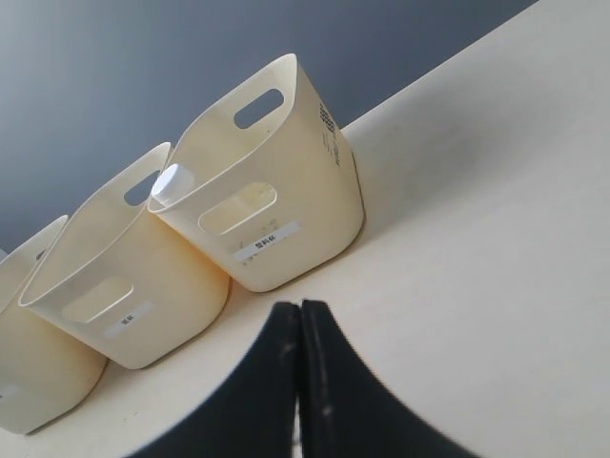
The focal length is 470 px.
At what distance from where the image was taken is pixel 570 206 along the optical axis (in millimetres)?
340

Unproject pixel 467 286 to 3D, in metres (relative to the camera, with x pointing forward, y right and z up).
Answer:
(0.344, 0.120, -0.057)

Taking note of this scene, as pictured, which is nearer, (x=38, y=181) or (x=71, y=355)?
(x=71, y=355)

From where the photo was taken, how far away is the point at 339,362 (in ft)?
0.284

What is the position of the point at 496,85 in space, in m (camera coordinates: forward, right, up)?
(0.517, 0.210, 0.135)

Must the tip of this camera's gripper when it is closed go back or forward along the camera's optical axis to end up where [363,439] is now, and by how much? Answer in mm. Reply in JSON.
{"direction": "back", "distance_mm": 57}

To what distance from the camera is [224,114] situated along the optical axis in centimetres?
62.0

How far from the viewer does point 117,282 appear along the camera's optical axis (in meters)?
0.498

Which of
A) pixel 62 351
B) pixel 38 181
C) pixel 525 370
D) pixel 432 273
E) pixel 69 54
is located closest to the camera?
pixel 525 370

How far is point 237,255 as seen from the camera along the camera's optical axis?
17.85 inches

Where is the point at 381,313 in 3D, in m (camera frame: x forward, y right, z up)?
(0.376, 0.062, -0.083)

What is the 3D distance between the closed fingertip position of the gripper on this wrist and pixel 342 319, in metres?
0.287

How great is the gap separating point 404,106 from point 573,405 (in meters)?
0.434

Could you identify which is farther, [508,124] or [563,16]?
[563,16]

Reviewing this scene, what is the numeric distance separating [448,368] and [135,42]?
2.740ft

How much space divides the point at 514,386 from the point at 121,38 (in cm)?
88.3

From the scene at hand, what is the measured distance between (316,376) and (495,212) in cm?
33.5

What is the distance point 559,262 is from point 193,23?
78.3cm

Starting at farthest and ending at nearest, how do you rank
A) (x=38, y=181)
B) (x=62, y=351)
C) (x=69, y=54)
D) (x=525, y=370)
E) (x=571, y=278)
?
(x=38, y=181), (x=69, y=54), (x=62, y=351), (x=571, y=278), (x=525, y=370)

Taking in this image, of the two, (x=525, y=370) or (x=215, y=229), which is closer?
(x=525, y=370)

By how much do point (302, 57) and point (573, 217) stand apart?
696mm

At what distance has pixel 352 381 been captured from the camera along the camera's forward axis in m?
0.080

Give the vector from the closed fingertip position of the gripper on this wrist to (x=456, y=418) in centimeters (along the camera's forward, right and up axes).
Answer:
(16.1, 9.1, -9.2)

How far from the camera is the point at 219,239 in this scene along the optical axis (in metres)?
0.442

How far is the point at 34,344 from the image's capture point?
50.9cm

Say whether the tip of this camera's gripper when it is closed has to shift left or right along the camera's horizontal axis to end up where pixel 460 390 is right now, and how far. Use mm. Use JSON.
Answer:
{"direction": "right", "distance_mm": 97}

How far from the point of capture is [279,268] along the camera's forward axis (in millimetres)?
466
